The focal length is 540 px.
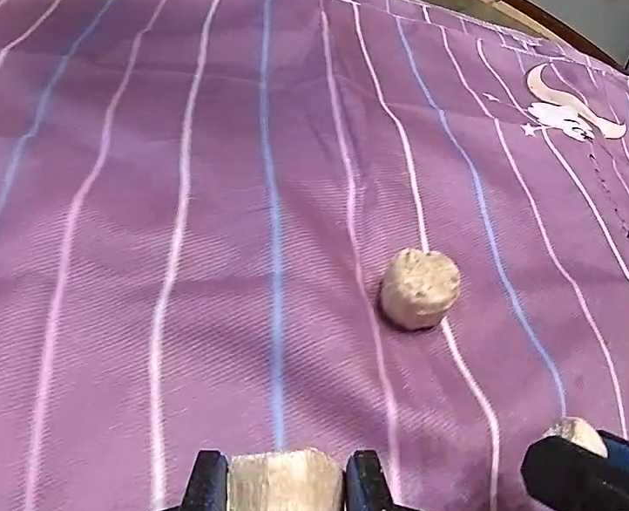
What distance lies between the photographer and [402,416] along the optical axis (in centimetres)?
20.0

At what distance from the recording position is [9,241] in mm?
204

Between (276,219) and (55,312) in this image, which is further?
(276,219)

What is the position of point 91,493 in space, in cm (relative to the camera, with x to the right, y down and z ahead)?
(-7.3, 7.6, 15.2)

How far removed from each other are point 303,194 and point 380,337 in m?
0.083

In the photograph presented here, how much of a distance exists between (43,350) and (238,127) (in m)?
0.163

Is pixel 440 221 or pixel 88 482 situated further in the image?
pixel 440 221

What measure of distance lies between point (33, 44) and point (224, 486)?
0.325 metres

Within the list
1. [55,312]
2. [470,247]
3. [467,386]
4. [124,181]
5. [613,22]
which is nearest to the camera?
[55,312]

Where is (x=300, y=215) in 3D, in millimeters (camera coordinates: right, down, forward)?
(-7, -19, 253)

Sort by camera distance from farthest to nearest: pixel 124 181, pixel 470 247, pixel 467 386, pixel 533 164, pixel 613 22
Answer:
pixel 613 22 → pixel 533 164 → pixel 470 247 → pixel 124 181 → pixel 467 386

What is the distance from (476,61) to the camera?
0.449 metres

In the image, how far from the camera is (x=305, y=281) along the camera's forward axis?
23.0 cm

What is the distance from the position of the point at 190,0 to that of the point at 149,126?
0.595ft

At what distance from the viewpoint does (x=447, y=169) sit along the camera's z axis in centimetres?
30.8

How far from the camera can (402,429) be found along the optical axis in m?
0.196

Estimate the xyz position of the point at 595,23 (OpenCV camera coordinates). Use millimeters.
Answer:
(929, -799, 1491)

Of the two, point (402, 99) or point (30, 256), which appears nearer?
point (30, 256)

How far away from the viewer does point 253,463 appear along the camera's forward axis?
4.42 inches

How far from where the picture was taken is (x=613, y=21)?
1.476m

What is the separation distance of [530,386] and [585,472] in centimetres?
11.2

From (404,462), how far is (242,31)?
303 mm

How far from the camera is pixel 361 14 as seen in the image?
432 mm
